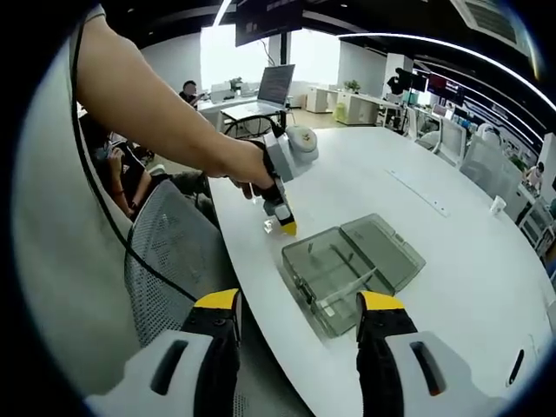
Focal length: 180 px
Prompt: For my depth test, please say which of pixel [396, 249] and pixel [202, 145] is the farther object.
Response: pixel [396, 249]

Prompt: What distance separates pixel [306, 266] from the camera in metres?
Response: 0.313 m

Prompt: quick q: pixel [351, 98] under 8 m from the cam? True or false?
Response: true

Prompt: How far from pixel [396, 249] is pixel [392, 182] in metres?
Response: 0.306 m

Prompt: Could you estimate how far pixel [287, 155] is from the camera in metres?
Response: 0.247 m

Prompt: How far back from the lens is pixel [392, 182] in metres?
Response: 0.541 m

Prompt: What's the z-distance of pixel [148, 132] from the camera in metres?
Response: 0.157 m

